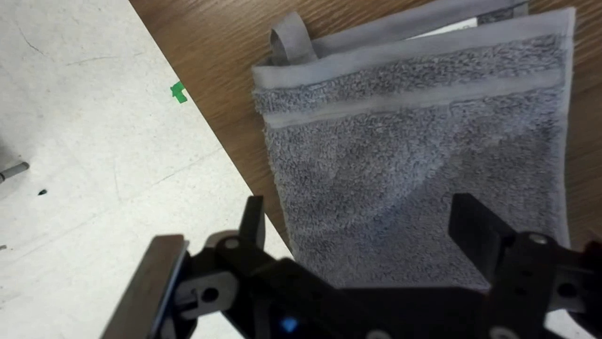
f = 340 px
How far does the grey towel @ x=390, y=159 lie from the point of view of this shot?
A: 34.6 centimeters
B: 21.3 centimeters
B
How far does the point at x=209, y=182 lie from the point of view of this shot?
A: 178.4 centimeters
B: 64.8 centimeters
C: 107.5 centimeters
C
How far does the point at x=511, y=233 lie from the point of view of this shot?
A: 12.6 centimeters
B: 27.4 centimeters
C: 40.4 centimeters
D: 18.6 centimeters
A
